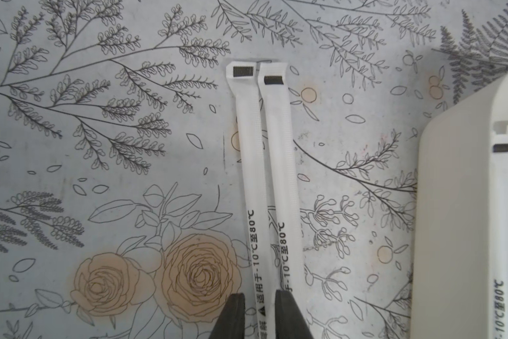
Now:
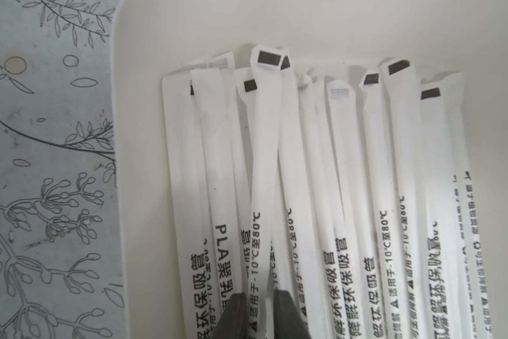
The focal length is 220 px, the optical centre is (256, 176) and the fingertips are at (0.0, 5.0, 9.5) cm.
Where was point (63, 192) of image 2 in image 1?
[330, 209]
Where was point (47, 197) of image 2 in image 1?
[318, 211]
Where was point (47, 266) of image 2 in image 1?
[311, 270]
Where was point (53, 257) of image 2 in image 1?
[316, 263]
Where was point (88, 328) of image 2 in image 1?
[334, 332]
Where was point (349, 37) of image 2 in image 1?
out of view
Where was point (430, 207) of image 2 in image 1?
out of view
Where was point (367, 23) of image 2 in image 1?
out of view
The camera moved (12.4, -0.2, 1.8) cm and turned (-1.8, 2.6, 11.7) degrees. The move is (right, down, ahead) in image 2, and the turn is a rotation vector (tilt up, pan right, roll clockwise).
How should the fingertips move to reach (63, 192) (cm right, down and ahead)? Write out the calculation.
In image 1: (330, 209)
Lens distortion: small
Corrected for the turn = (330, 209) rotated by (1.8, -2.6, -11.7) degrees = (323, 187)
Parallax in x = 323 - 63 = 260 px
Pixels from centre = 323 - 256 = 67 px
Depth = (focal length × move right - pixels from centre × move ahead) / parallax = (220 × 12.4 - 67 × 1.8) / 260 = (2728 - 120.6) / 260 = 2607.4 / 260 = 10.0 cm
Right of the camera = (x - centre x) × depth / focal length = (63 - 256) × 10.0 / 220 = -8.8 cm
Down from the camera = (y - centre y) × depth / focal length = (192 - 176) × 10.0 / 220 = 0.7 cm
From the fingertips = (right, down, depth) - fingertips = (-8.8, 0.7, 10.0) - (0.0, 5.0, 9.5) = (-8.8, -4.3, 0.5) cm
Between the fingers? no
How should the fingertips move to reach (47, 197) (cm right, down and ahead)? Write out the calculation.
In image 1: (318, 211)
Lens distortion: small
Corrected for the turn = (318, 211) rotated by (1.8, -2.6, -11.7) degrees = (312, 192)
Parallax in x = 312 - 47 = 265 px
Pixels from centre = 312 - 256 = 56 px
Depth = (focal length × move right - pixels from centre × move ahead) / parallax = (220 × 12.4 - 56 × 1.8) / 265 = (2728 - 100.8) / 265 = 2627.2 / 265 = 9.9 cm
Right of the camera = (x - centre x) × depth / focal length = (47 - 256) × 9.9 / 220 = -9.4 cm
Down from the camera = (y - centre y) × depth / focal length = (197 - 176) × 9.9 / 220 = 0.9 cm
From the fingertips = (right, down, depth) - fingertips = (-9.4, 0.9, 9.9) - (0.0, 5.0, 9.5) = (-9.4, -4.1, 0.4) cm
Between the fingers? no
